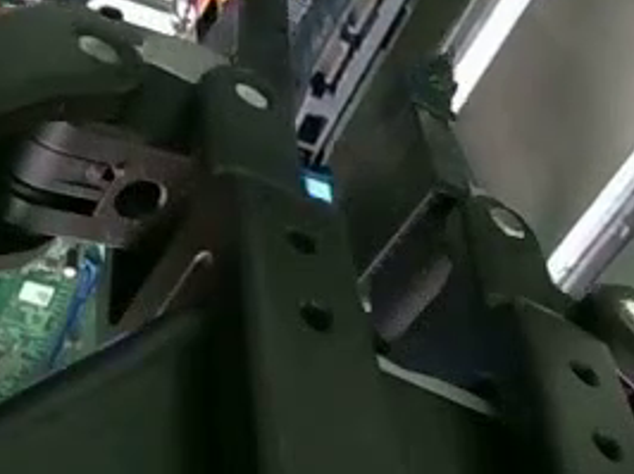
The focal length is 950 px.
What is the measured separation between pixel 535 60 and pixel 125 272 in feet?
0.673

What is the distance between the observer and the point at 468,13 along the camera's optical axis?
19.2 centimetres

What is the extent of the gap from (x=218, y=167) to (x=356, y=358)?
28 millimetres

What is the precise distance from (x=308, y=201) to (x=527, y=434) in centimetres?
3.1

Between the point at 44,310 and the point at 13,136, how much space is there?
1.094 ft

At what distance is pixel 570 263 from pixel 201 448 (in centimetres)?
16.1

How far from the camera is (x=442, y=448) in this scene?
88 millimetres

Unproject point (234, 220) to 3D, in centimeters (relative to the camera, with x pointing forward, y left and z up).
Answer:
(9.1, 0.8, 0.2)

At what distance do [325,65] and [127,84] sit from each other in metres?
0.094

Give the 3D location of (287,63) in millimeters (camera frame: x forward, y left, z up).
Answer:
(131, 4, 24)

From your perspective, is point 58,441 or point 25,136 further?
point 25,136

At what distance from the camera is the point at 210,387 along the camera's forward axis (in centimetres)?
8.0

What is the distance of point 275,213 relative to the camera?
0.094 m

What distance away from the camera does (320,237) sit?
0.094 metres

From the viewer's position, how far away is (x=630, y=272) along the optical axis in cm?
21.7

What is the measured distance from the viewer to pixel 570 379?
0.314 feet

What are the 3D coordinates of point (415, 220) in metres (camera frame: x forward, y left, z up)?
(0.133, -0.014, 0.003)

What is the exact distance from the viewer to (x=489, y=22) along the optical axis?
0.629 feet

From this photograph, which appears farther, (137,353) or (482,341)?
(482,341)

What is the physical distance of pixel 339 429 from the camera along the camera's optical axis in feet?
0.240
